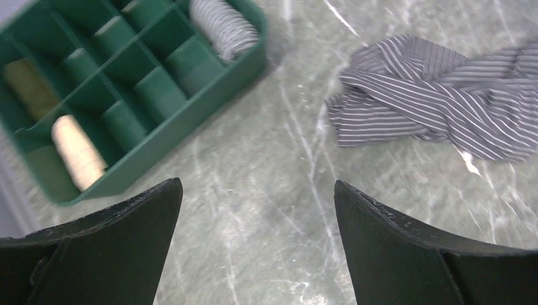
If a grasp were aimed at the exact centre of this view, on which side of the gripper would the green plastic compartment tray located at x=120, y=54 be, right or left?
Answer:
left
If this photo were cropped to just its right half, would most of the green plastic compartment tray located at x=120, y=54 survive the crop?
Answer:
no
